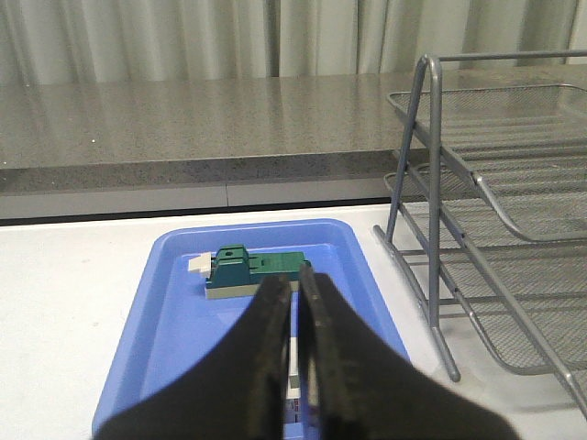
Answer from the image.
What depth would a depth sensor at the camera report for pixel 409,419? Give it in mm.
=> Looks like 58 mm.
Tell me which of pixel 270,148 and pixel 246,333 is more distant from the lens.
=> That's pixel 270,148.
Need depth of pixel 188,233 from the camera. Give it in mm.
=> 602 mm from the camera.
Depth to pixel 207,178, please. Give it in mm.
=> It's about 694 mm away.
